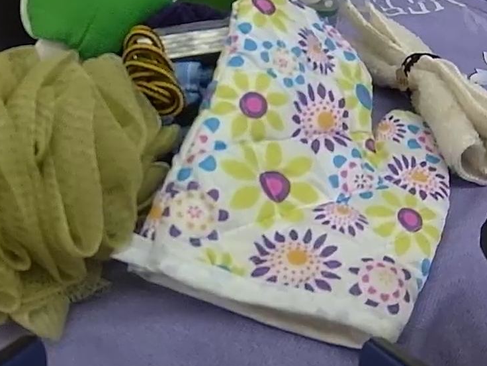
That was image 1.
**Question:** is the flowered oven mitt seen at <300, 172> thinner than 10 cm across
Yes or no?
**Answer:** No.

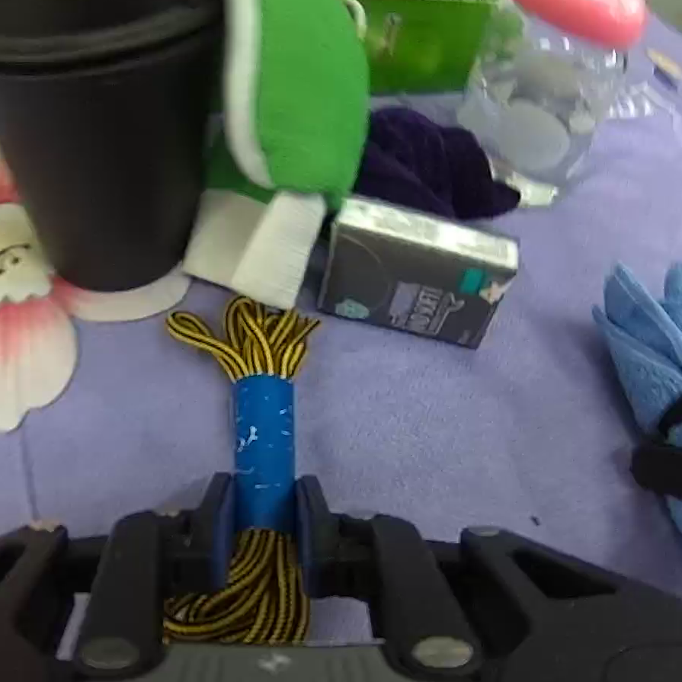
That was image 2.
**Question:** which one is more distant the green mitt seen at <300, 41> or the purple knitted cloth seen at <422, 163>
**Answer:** purple knitted cloth

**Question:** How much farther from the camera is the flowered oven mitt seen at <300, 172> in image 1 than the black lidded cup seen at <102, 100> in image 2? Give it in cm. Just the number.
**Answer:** 7.9

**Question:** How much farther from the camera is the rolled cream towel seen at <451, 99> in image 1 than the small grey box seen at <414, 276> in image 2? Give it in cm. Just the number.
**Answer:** 5.0

